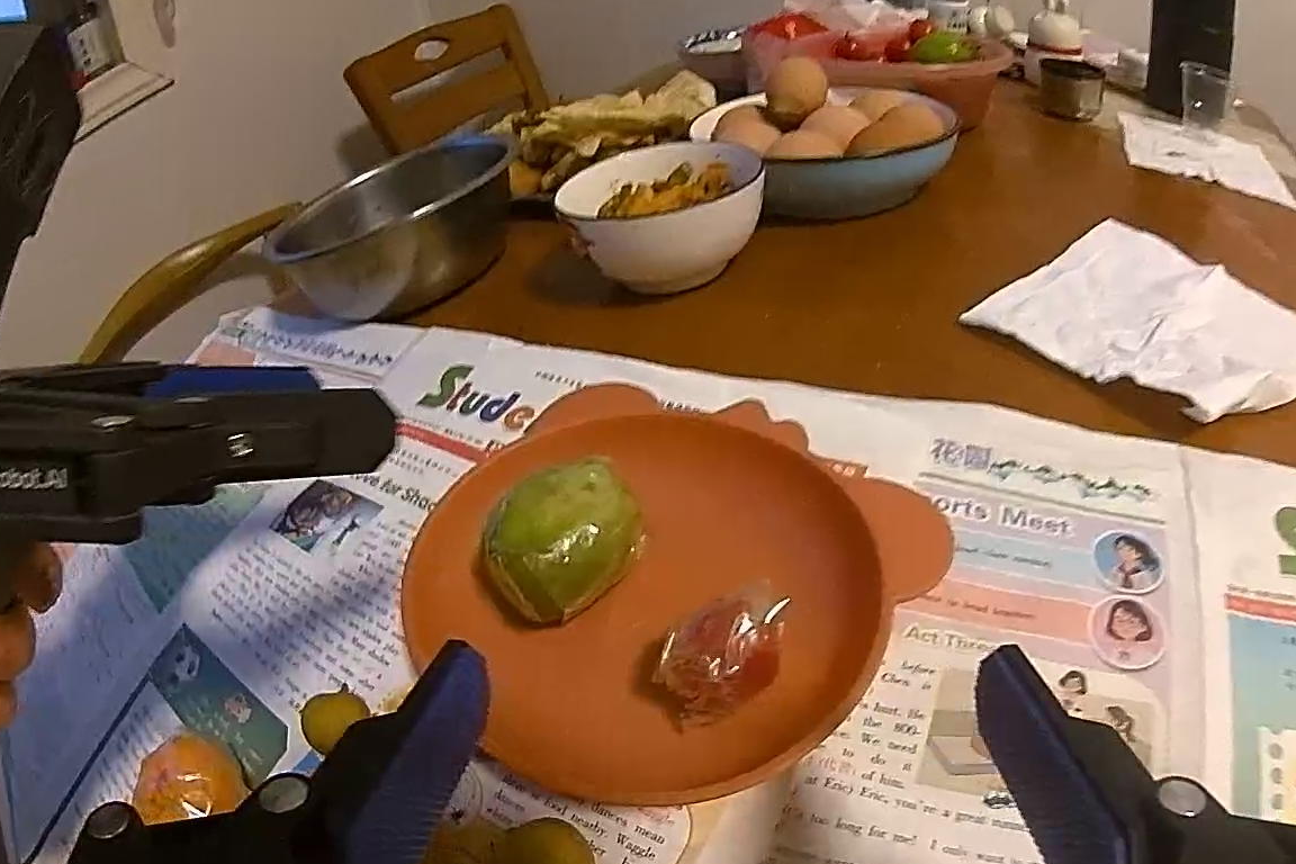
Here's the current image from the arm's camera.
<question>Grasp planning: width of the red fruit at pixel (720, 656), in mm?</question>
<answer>About 25 millimeters across.</answer>
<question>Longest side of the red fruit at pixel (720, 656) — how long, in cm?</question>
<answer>Estimated 4 centimeters.</answer>
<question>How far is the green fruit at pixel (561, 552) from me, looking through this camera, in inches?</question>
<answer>Roughly 8 inches from the viewpoint.</answer>
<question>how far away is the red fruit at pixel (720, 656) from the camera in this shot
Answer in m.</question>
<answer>The depth is 0.17 meters.</answer>
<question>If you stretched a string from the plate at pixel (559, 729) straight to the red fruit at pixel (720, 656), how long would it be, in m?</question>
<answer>Somewhere around 0.06 meters.</answer>
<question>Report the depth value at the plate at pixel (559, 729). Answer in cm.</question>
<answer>That's 18 centimeters.</answer>
